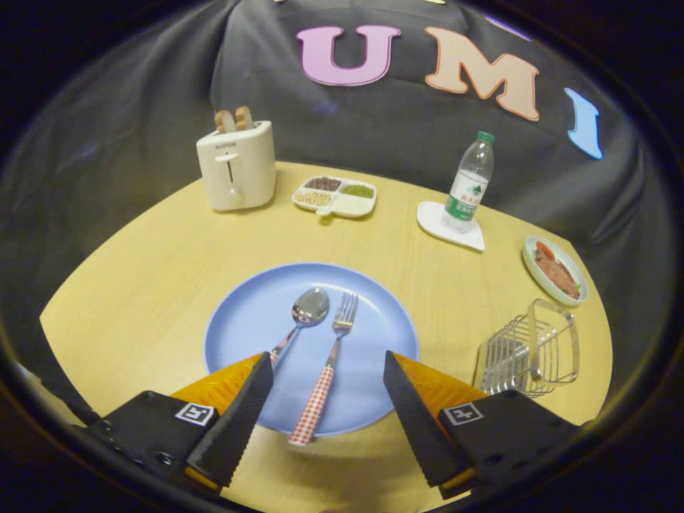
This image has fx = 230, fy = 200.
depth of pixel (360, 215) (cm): 41.4
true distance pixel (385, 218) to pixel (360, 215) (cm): 5.4
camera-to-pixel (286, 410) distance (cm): 15.7
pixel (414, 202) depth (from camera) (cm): 49.4
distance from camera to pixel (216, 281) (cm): 28.5
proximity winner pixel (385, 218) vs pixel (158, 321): pixel (158, 321)
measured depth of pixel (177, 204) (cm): 45.2
